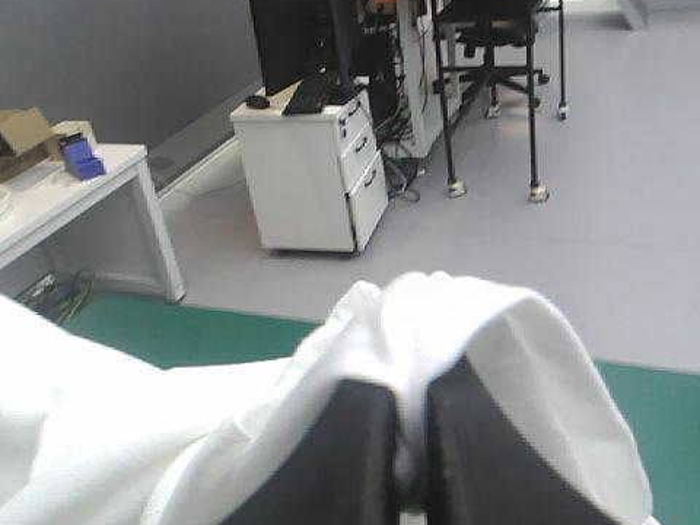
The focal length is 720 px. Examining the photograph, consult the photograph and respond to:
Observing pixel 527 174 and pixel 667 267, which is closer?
pixel 667 267

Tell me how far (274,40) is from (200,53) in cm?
143.8

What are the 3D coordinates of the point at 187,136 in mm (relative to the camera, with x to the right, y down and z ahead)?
(-812, -634, 3633)

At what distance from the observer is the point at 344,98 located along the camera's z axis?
247.2 centimetres

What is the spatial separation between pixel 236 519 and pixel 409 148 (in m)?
3.177

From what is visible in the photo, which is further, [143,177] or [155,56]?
[155,56]

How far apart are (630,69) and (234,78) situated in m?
2.236

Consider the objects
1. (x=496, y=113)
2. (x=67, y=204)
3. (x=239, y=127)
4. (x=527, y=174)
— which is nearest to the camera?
(x=67, y=204)

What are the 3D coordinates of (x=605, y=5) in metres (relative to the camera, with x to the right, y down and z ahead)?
(1.704, -1.714, 4.611)

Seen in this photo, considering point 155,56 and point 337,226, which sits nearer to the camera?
point 337,226

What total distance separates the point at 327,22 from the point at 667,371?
6.148 feet

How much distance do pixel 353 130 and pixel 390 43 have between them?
676 mm

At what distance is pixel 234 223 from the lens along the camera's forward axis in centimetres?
308.3

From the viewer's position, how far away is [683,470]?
2.427 feet

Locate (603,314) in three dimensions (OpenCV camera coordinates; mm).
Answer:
(781, 160, 2208)

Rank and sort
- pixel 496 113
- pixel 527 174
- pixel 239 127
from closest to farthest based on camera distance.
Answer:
pixel 239 127, pixel 527 174, pixel 496 113

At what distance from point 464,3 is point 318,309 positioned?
4.530 feet

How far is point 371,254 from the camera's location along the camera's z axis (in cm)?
272.0

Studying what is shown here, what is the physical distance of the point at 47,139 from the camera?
224.4 centimetres

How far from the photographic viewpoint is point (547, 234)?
264.7cm

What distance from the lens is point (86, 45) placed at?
9.567 ft

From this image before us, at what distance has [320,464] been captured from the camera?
0.275 ft

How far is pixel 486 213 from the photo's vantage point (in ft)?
9.371
